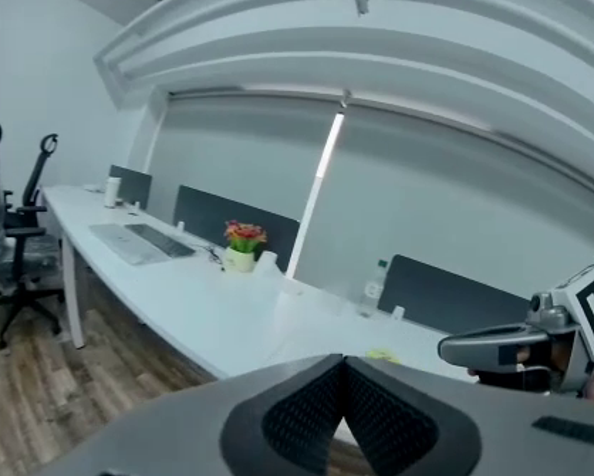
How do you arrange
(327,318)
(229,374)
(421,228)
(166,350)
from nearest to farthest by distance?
(229,374), (327,318), (421,228), (166,350)

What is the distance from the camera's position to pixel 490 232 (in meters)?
0.801

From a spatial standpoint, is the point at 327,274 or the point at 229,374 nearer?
the point at 229,374

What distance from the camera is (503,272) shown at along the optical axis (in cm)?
76.5

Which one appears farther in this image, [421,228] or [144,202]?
[144,202]

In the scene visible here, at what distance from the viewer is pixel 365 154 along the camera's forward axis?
1088mm

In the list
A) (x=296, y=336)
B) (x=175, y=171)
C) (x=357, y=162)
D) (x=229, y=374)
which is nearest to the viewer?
(x=229, y=374)

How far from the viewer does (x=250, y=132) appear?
55.73 inches

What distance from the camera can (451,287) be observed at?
26.01 inches

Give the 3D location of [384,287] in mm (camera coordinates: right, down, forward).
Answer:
(335, 194, 768)

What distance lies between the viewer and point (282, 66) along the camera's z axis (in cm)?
111.5

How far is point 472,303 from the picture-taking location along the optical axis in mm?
623

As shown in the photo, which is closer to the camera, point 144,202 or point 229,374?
point 229,374

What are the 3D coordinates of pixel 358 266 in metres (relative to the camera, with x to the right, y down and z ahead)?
(0.327, 0.151, 1.099)

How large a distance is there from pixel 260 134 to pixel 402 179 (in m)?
0.950

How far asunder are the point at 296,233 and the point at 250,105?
110.6 centimetres

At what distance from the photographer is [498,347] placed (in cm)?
12.1

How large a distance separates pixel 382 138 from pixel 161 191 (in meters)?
1.844

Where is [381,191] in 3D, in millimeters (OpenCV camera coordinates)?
(434, -253, 1051)

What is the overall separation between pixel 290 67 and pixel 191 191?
0.901 m

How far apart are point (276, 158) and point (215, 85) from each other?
92.5cm

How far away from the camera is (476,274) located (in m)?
0.830

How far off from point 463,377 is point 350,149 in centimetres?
115.3
